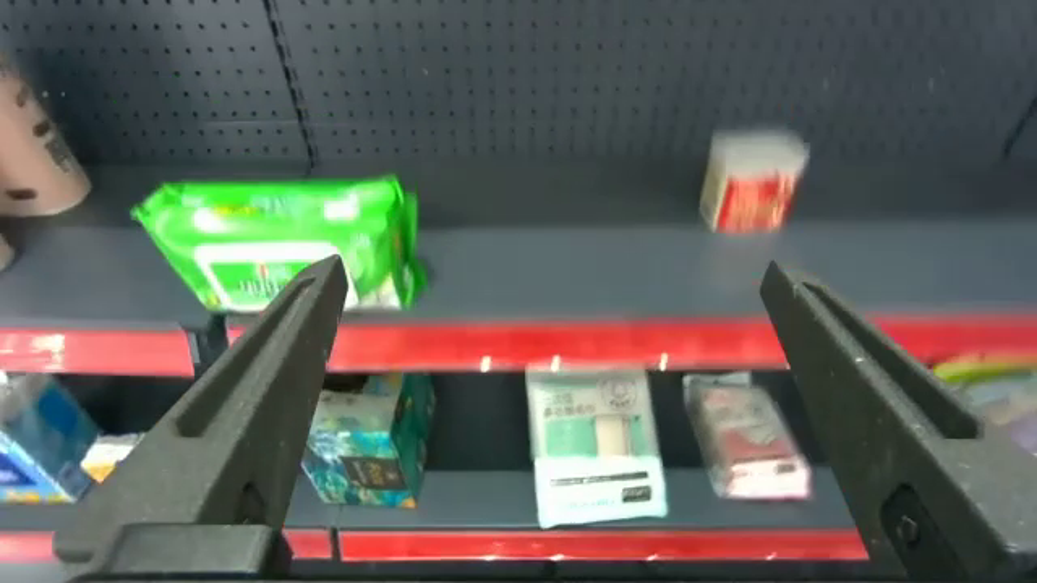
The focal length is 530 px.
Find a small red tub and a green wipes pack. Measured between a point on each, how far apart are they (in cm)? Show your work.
Small red tub: at (754, 178), depth ≈ 50.1 cm
Green wipes pack: at (277, 243), depth ≈ 39.8 cm
Gap in the image plane ≈ 41.1 cm
Depth gap = 50.1 − 39.8 = 10.3 cm
Distance = √(gap in the image plane² + depth gap²) = √(41.1² + 10.3²) = 42.4 cm
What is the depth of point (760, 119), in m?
0.649
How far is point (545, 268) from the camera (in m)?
0.500
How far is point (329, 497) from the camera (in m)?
0.776
